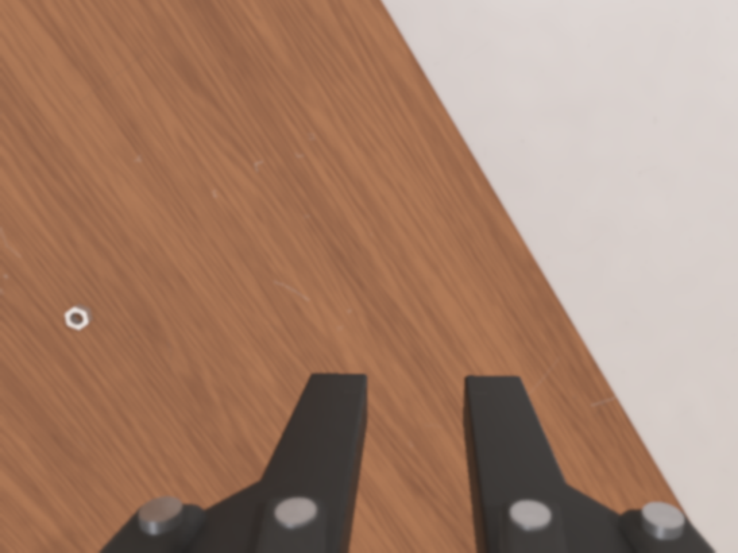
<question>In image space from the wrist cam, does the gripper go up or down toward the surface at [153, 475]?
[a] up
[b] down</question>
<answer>b</answer>
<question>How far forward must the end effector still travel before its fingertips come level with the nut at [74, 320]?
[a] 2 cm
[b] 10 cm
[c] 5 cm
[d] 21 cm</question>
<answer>d</answer>
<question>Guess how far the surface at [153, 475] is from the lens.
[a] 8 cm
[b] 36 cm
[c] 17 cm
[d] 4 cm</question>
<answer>b</answer>
